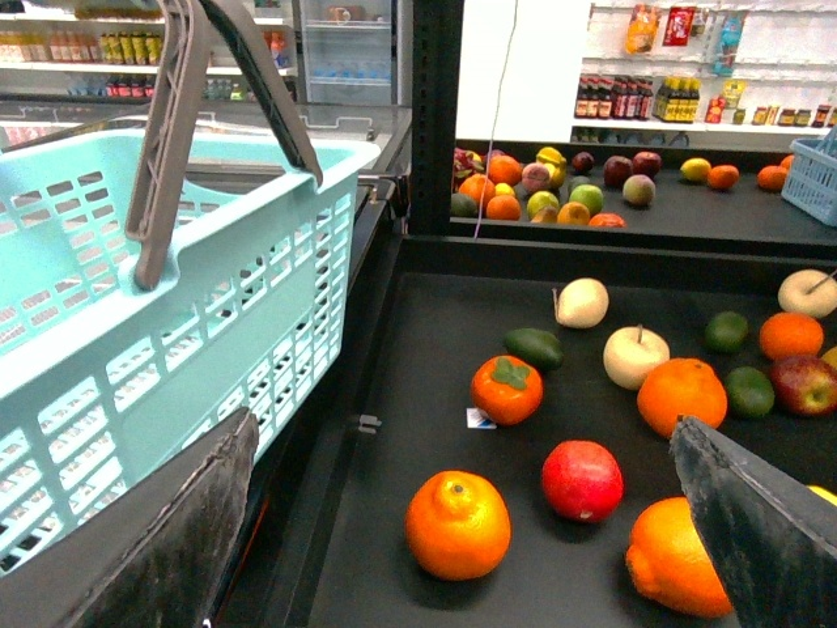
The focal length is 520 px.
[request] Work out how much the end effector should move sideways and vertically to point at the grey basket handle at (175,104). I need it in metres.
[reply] 0.106 left; 0.040 up
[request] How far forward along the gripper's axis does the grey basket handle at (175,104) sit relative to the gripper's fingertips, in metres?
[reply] 0.146
